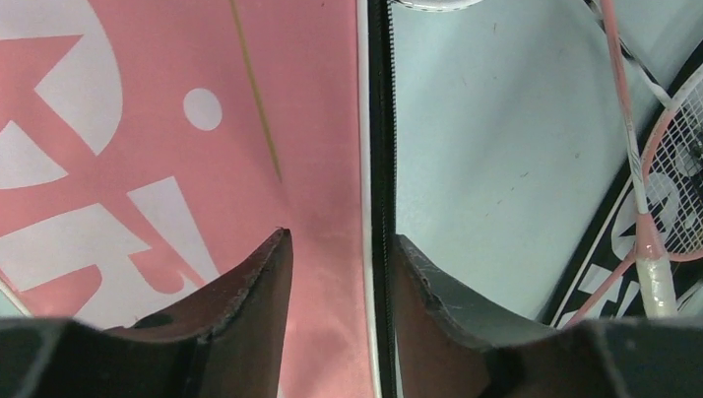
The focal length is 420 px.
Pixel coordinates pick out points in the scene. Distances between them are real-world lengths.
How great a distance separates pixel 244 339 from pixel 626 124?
1.308 feet

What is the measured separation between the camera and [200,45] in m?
0.19

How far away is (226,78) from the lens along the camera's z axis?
0.632 feet

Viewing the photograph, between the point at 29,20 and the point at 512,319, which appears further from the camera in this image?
the point at 29,20

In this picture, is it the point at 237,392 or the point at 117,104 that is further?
the point at 117,104

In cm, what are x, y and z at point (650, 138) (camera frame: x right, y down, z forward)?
(26.9, -5.5, 38.1)

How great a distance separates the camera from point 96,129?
0.20 meters

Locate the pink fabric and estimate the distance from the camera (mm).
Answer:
(121, 101), 193 mm

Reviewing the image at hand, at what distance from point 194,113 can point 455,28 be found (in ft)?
0.58

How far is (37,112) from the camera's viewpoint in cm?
18.5

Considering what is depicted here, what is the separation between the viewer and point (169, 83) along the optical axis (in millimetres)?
193

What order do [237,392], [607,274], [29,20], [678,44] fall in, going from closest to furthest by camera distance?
[237,392] < [29,20] < [678,44] < [607,274]

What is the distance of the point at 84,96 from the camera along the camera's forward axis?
7.42 inches

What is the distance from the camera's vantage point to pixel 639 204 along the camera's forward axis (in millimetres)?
370

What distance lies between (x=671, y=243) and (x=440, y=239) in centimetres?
27.9

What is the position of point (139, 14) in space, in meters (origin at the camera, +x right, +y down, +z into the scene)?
(-0.093, -0.081, 0.181)

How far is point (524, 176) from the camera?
34.8cm

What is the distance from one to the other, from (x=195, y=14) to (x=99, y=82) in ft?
0.18
